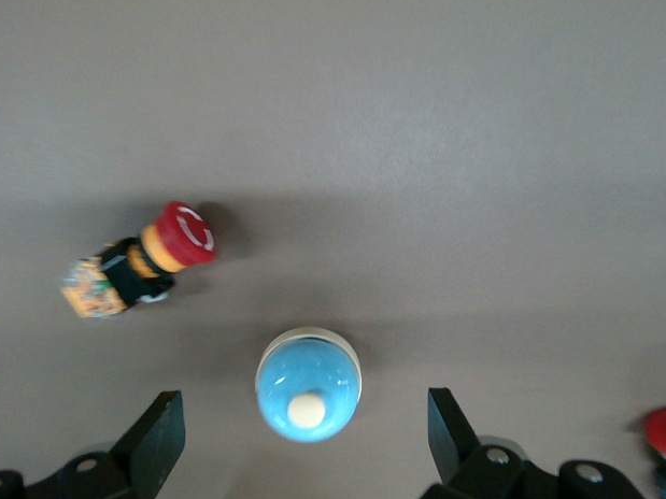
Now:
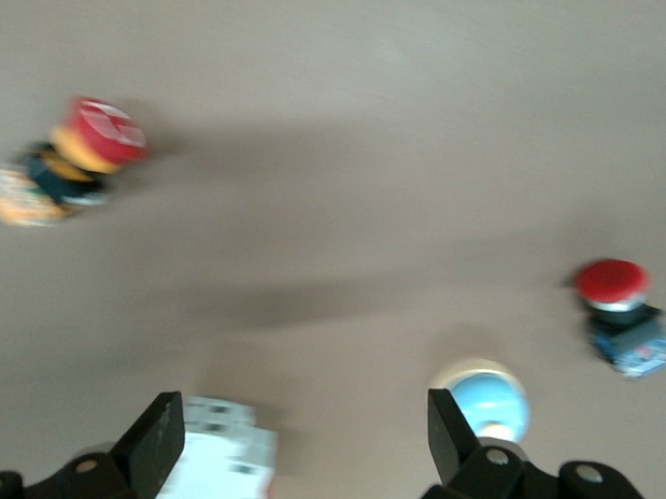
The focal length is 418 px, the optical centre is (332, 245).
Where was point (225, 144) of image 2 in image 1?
[290, 252]
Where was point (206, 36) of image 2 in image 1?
[287, 152]
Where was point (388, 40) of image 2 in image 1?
[460, 170]
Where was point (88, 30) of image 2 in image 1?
[180, 139]
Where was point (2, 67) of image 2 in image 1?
[97, 165]
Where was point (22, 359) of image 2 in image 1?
[47, 446]
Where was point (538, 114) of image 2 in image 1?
[603, 250]
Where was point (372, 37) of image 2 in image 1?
[444, 166]
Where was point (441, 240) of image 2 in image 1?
[497, 367]
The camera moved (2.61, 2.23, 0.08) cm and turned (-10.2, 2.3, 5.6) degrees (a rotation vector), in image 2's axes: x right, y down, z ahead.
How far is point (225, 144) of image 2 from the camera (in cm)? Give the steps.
Match in image 1: (290, 252)
Lens distortion: small
Corrected for the turn = (290, 252) rotated by (10.2, -2.3, -5.6) degrees = (270, 182)
Disparity in x = 270 − 225 = 45 px
Pixels from centre = 270 − 332 = -62 px
Depth = (focal length × move right − pixels from centre × move ahead) ÷ disparity = (418 × 2.61 − (-62) × 0.08) ÷ 45 = (1090.98 − (-4.96)) ÷ 45 = 1095.94 ÷ 45 = 24.4 cm
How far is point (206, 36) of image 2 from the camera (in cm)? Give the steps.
Match in image 1: (287, 152)
Lens distortion: small
Corrected for the turn = (287, 152) rotated by (10.2, -2.3, -5.6) degrees = (254, 75)
Disparity in x = 254 − 206 = 48 px
Pixels from centre = 254 − 332 = -78 px
Depth = (focal length × move right − pixels from centre × move ahead) ÷ disparity = (418 × 2.61 − (-78) × 0.08) ÷ 48 = (1090.98 − (-6.24)) ÷ 48 = 1097.22 ÷ 48 = 22.9 cm
